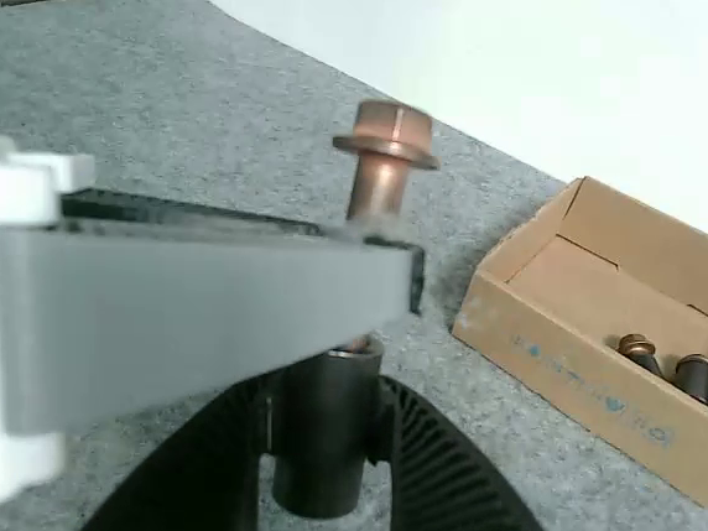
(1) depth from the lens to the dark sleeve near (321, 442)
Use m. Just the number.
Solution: 0.112
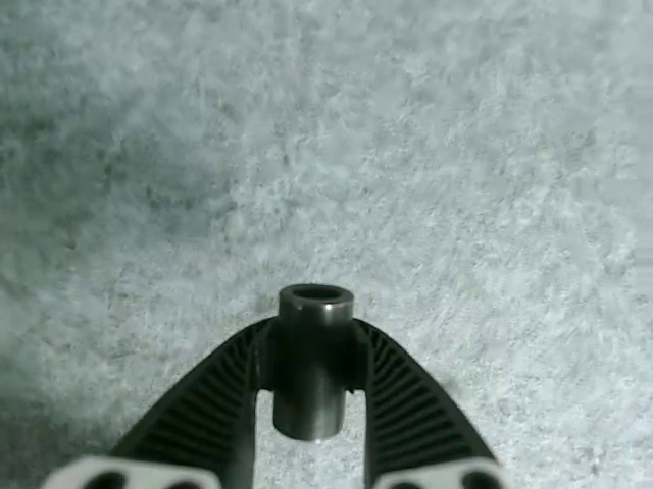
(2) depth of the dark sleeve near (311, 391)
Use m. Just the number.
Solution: 0.118
